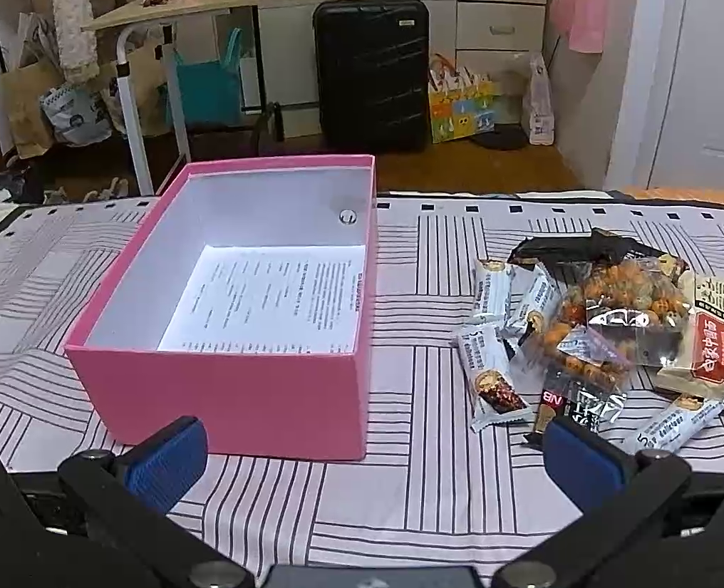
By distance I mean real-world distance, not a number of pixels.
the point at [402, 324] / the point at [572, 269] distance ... 179 mm
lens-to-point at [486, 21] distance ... 1681 mm
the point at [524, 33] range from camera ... 1715 mm
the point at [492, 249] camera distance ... 565 mm
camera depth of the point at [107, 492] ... 80 mm
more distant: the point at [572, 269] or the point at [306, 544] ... the point at [572, 269]
